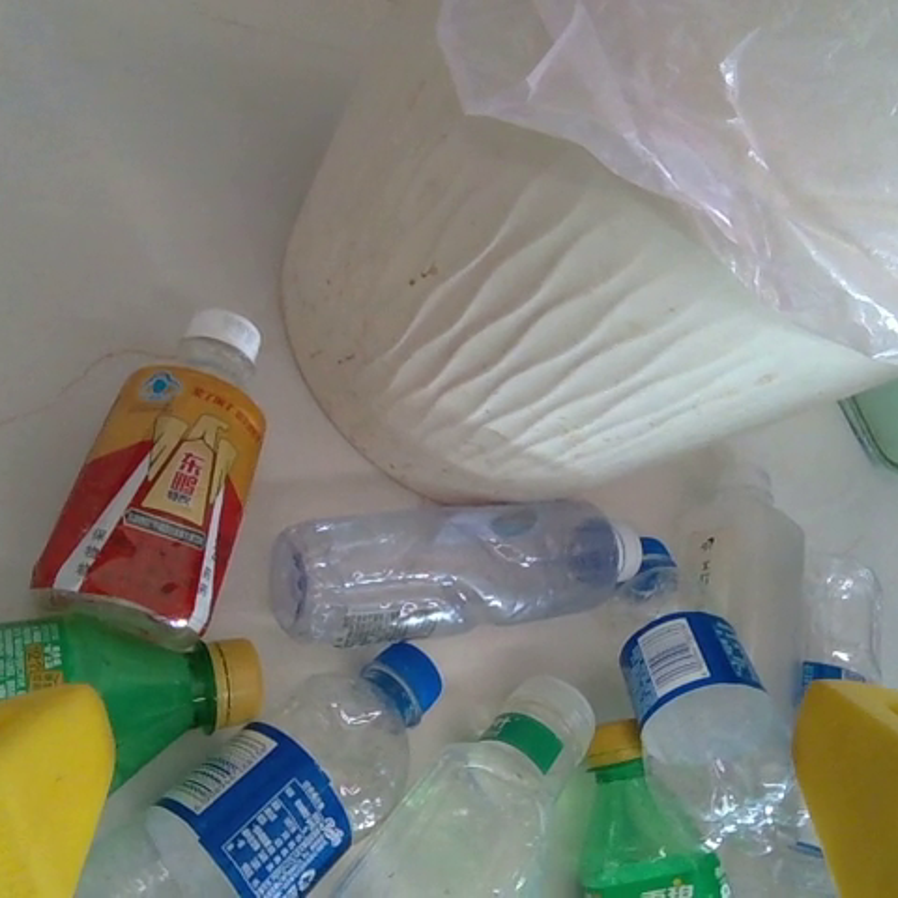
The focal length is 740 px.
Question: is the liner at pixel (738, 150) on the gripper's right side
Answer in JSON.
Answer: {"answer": true}

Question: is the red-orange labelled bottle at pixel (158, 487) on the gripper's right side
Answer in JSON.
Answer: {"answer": false}

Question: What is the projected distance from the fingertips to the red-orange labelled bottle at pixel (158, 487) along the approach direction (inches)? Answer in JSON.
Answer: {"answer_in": 5.8}

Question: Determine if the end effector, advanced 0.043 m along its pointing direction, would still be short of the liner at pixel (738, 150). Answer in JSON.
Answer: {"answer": true}

